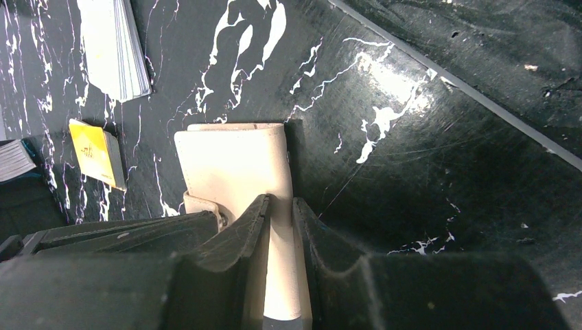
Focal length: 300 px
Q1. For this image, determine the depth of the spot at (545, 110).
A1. 3.7 inches.

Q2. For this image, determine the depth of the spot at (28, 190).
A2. 18.7 inches.

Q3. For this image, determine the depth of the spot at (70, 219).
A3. 17.9 inches.

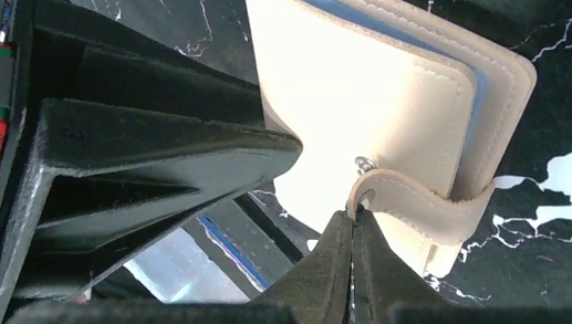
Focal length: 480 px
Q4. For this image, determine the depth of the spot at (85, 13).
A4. 6.2 inches.

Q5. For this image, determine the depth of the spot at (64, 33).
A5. 5.7 inches.

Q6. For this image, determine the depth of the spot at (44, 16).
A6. 5.8 inches.

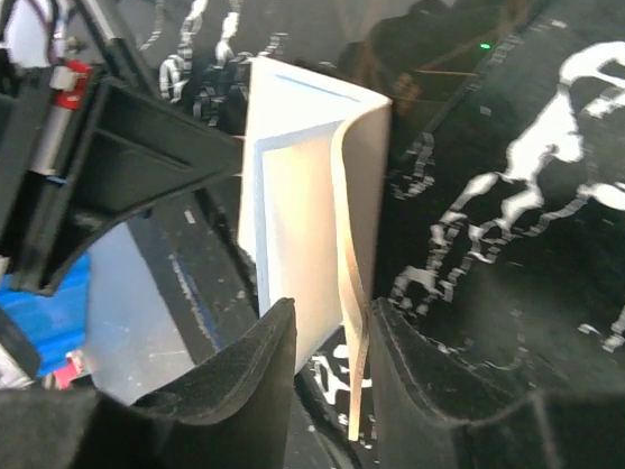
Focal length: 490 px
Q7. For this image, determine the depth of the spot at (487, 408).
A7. 2.6 inches.

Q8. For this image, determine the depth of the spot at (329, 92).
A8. 8.1 inches.

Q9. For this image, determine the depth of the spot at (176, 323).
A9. 16.3 inches.

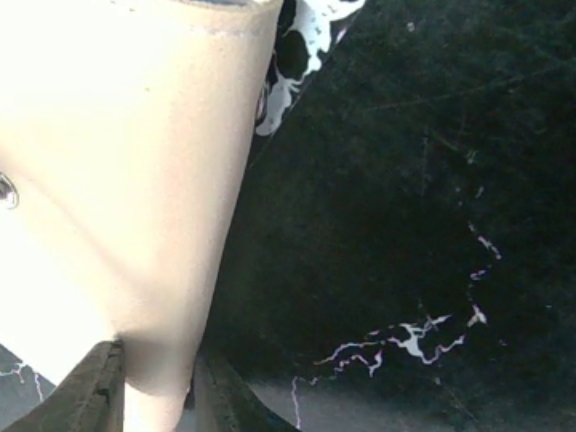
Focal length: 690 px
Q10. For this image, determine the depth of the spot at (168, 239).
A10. 4.7 inches.

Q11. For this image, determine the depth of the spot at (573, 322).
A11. 4.1 inches.

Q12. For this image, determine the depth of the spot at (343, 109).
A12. 4.2 inches.

